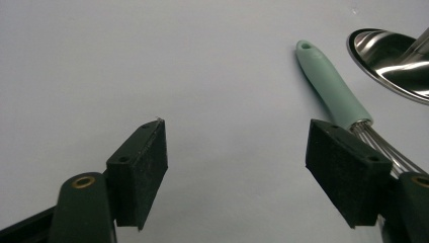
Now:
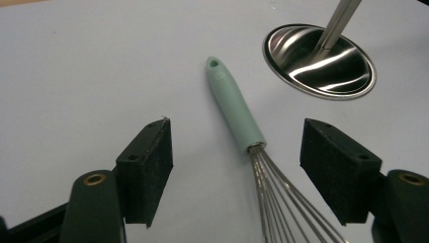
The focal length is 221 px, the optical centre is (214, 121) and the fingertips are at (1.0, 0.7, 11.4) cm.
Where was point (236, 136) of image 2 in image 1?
[334, 112]
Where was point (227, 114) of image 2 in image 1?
[323, 91]
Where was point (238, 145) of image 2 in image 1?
[336, 121]
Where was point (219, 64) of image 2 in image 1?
[311, 47]
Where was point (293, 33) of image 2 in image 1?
[379, 35]
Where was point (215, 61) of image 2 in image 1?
[306, 44]
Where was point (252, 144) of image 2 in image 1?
[358, 120]
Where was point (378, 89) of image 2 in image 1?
out of view
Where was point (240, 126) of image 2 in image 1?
[341, 102]
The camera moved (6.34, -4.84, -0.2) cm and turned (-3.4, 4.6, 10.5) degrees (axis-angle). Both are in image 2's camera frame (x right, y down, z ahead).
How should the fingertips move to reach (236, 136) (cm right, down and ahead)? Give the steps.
Match in image 1: (334, 112)
Lens distortion: small
Corrected for the turn = (334, 112) rotated by (3.4, -4.6, -10.5) degrees = (308, 80)
Parallax in x = 308 - 236 = 72 px
Pixels from centre = 308 - 214 = 94 px
Depth = (focal length * move right - pixels from centre * move ahead) / parallax = (221 * 6.34 - 94 * (-0.2)) / 72 = (1401.14 - (-18.8)) / 72 = 1419.94 / 72 = 19.7 cm
Right of the camera = (x - centre x) * depth / focal length = (236 - 214) * 19.7 / 221 = 2.0 cm
Down from the camera = (y - centre y) * depth / focal length = (136 - 121) * 19.7 / 221 = 1.3 cm
From the fingertips = (right, down, depth) - fingertips = (2.0, 1.3, 19.7) - (1.0, 0.7, 11.4) = (1.0, 0.6, 8.3) cm
Between the fingers? no
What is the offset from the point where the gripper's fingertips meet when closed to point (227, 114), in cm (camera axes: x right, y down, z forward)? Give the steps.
Match in image 1: (323, 91)
Lens distortion: small
Corrected for the turn = (323, 91) rotated by (3.4, -4.6, -10.5) degrees = (295, 61)
Parallax in x = 295 - 227 = 68 px
Pixels from centre = 295 - 214 = 81 px
Depth = (focal length * move right - pixels from centre * move ahead) / parallax = (221 * 6.34 - 81 * (-0.2)) / 68 = (1401.14 - (-16.2)) / 68 = 1417.34 / 68 = 20.8 cm
Right of the camera = (x - centre x) * depth / focal length = (227 - 214) * 20.8 / 221 = 1.2 cm
Down from the camera = (y - centre y) * depth / focal length = (114 - 121) * 20.8 / 221 = -0.7 cm
From the fingertips = (right, down, depth) - fingertips = (1.2, -0.7, 20.8) - (1.0, 0.7, 11.4) = (0.2, -1.4, 9.4) cm
Between the fingers? no
